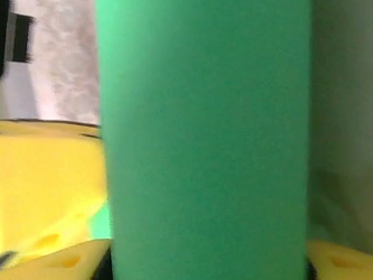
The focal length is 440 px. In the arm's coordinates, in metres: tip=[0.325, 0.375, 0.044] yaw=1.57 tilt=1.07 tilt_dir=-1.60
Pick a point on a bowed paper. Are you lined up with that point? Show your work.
Bowed paper: pixel (203, 44)
Where the gripper would land if lowered vertically: (320, 211)
Error right in the picture ≈ 0.008 m (measured in the arm's xy plane; from this camera angle, the point appears left of the landing spot)
Error up in the picture ≈ 0.051 m
Picture right, in the arm's axes = (cos(yaw), sin(yaw)) = (cos(1.57), sin(1.57)) = (0.001, 1.000)
Picture up, in the arm's axes = (-sin(yaw), cos(yaw)) = (-1.000, 0.001)
Move = error right × picture right + error up × picture up = 0.008 × (0.001, 1.000) + 0.051 × (-1.000, 0.001) = (-0.051, 0.008) m
New position = tip + move = (0.325, 0.375) + (-0.051, 0.008) = (0.274, 0.383) m
Length of the move = √((-0.051)² + 0.008²) = 0.052 m
Lined up (within 0.02 m)? 0.052 ≥ 0.02, so no
